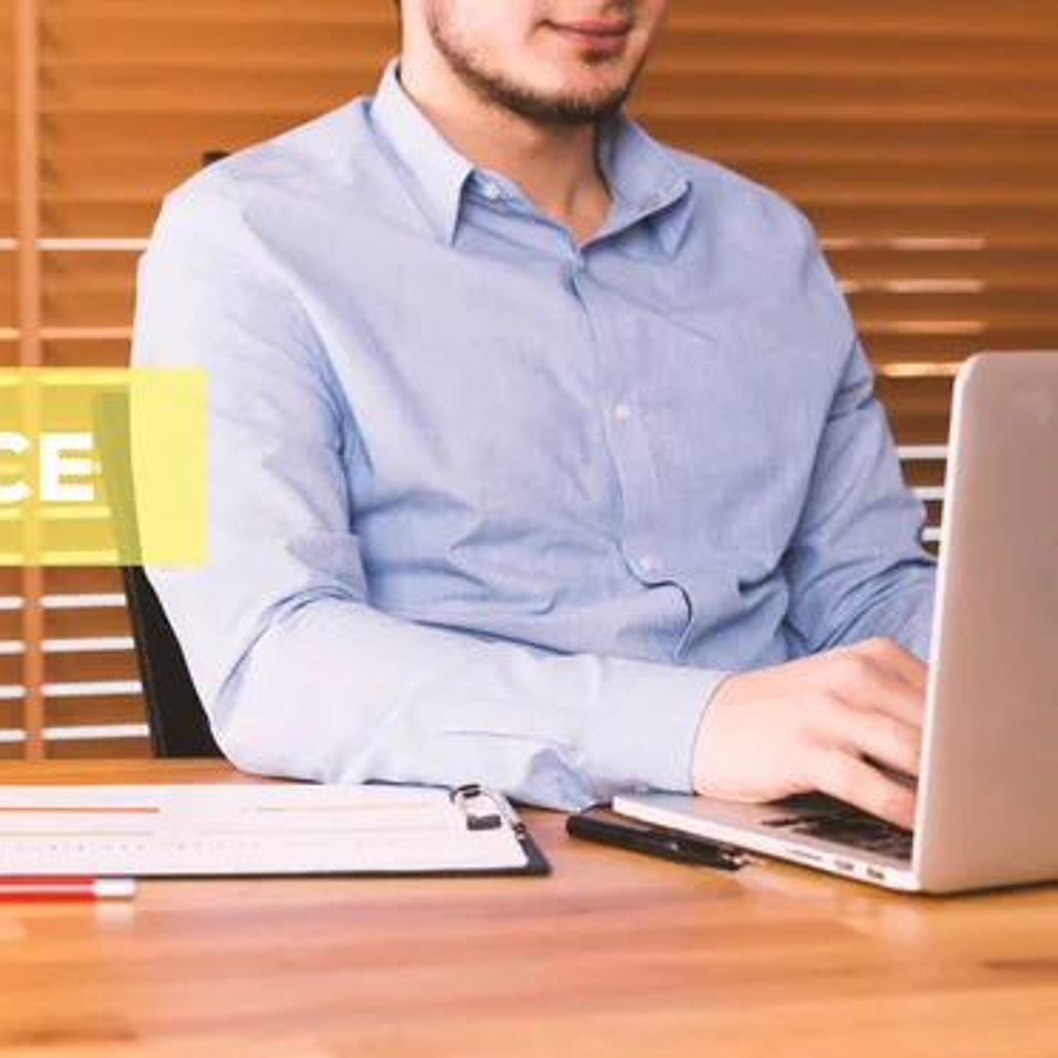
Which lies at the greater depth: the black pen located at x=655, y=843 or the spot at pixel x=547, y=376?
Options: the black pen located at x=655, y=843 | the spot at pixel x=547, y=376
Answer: the spot at pixel x=547, y=376
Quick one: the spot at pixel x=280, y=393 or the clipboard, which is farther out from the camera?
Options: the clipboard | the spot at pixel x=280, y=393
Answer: the spot at pixel x=280, y=393
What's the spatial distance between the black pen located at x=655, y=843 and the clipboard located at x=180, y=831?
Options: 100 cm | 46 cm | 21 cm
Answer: 21 cm
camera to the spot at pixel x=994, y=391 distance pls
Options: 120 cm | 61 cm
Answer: 120 cm
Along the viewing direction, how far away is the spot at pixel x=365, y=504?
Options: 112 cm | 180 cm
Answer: 180 cm
